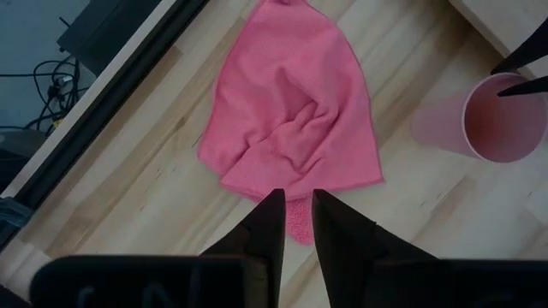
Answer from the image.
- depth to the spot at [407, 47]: 345 mm.
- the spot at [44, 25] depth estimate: 1065 mm.
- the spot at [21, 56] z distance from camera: 1081 mm.
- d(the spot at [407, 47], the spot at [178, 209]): 348 mm.
